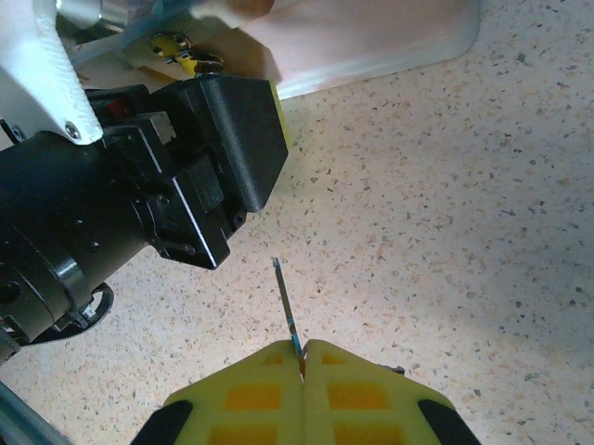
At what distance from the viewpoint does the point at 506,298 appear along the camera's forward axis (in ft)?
0.49

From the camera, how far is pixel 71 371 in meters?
0.30

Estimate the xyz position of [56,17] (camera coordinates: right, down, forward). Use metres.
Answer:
(-0.074, -0.064, 0.109)

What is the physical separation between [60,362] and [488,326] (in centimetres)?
33.8

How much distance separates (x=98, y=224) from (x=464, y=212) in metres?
0.15

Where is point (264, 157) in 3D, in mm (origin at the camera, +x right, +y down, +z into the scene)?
(-15, -30, 160)

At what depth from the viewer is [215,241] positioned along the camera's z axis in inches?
5.46

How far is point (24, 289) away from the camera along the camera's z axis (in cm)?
10.5

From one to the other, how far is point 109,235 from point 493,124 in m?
0.16

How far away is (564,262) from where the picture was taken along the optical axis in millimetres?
140

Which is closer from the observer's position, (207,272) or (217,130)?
(217,130)

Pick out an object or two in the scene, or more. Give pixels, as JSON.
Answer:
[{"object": "key", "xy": [285, 298]}]

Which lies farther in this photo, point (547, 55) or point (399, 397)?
point (547, 55)

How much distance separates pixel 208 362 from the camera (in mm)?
226

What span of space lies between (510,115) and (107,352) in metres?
0.31

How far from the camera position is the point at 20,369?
0.35 metres

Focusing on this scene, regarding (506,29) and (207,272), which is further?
(207,272)

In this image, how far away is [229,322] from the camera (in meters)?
0.22
